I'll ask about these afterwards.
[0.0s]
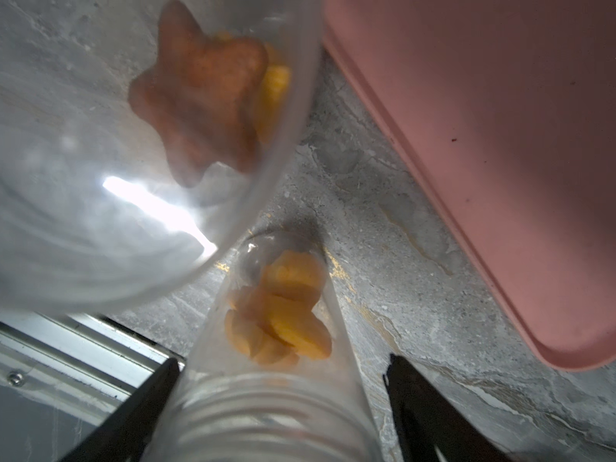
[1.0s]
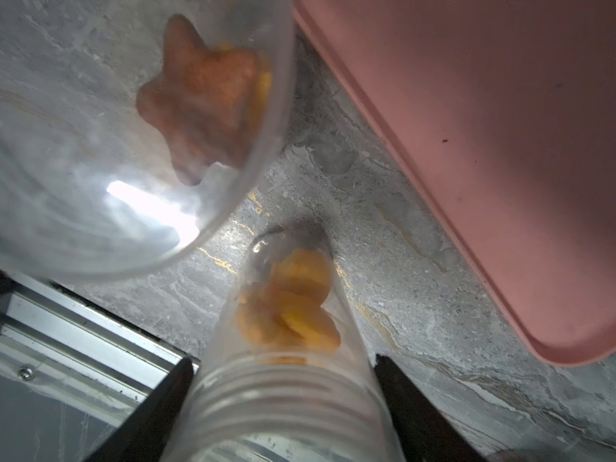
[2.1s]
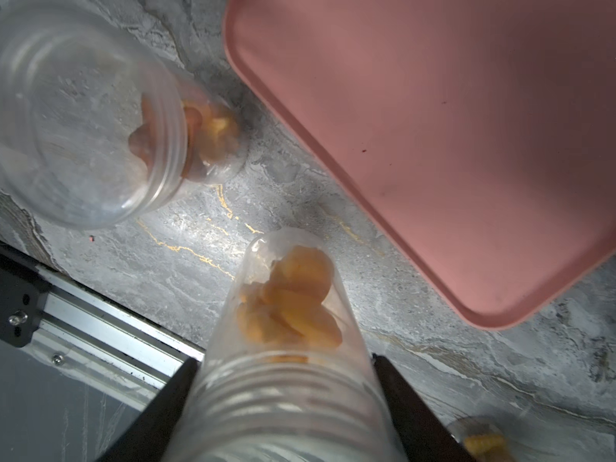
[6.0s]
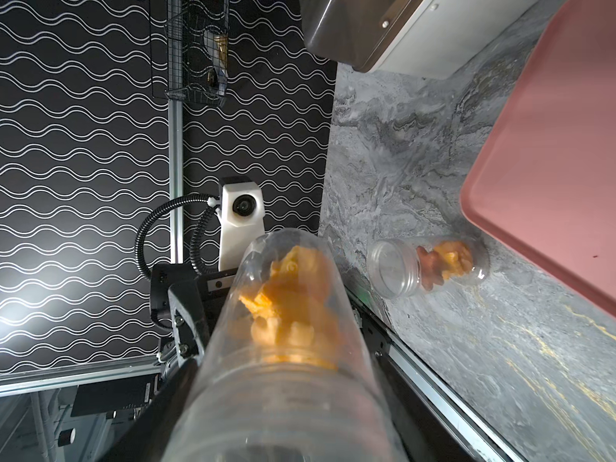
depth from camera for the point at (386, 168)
Maybe 49.2 centimeters.

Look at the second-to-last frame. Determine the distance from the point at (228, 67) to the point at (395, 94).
approx 12.4 centimeters

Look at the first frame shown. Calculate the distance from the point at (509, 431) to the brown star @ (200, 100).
30.0 centimeters

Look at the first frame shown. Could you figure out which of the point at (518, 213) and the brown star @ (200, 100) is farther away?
The point at (518, 213), by depth.

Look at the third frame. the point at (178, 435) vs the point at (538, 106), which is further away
Probably the point at (538, 106).

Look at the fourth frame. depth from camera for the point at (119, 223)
Its depth is about 59.2 centimeters.

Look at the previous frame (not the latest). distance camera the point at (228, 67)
Roughly 18.5 centimeters from the viewpoint.

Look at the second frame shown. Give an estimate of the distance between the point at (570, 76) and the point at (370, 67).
Around 10.7 centimeters.

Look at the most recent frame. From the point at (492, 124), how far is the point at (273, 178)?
Close to 52.0 centimeters.

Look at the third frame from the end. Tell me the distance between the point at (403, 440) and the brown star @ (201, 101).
Close to 11.0 centimeters.

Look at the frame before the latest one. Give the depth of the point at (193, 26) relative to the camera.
Somewhere near 17.9 centimeters.

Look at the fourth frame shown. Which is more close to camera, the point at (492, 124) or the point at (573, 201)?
The point at (573, 201) is nearer.

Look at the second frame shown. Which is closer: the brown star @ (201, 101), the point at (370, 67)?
Closer: the brown star @ (201, 101)

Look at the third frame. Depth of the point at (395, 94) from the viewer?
Looks like 18.9 centimeters.

